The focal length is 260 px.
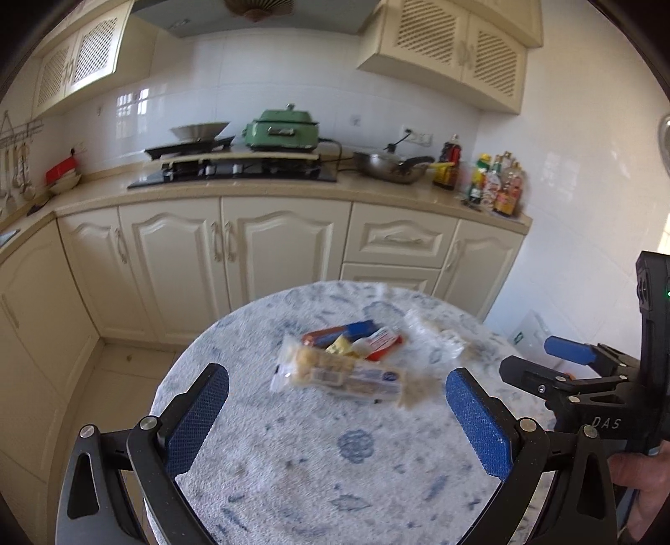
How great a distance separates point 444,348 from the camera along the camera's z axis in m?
0.39

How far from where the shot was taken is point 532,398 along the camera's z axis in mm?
309

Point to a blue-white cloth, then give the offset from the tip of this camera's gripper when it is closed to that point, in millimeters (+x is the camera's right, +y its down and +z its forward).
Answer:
[335, 470], offset (-2, 144, 94)

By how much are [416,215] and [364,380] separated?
2.419ft

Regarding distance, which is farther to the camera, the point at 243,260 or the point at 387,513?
the point at 243,260

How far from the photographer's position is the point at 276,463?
220 millimetres

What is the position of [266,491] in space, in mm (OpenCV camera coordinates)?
(-68, 190, 193)

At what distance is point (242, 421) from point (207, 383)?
0.20m

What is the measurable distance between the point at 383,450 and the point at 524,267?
110.4cm

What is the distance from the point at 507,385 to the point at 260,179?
33.51 inches

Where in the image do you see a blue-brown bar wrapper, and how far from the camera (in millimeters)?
(341, 331), 367 millimeters

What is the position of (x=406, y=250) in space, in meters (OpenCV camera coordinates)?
(0.261, -0.165, 0.963)

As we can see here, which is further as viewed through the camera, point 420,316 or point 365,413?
point 420,316

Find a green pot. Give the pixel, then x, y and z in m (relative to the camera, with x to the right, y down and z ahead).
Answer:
(285, 130), at (-0.167, -0.524, 0.714)

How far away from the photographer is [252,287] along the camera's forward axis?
96.0 centimetres

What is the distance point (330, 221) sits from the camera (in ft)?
2.79

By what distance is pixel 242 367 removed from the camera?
31.1 centimetres

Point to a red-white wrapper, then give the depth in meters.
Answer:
(383, 342), 0.360 meters

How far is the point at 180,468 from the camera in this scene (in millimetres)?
60

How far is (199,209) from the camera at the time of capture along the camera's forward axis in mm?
739

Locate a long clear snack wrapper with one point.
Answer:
(339, 375)
